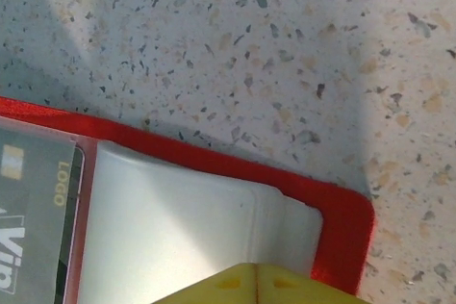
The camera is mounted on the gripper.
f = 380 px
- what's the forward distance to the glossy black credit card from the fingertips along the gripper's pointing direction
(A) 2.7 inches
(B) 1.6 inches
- (B)
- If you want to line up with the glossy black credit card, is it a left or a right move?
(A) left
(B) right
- (A)
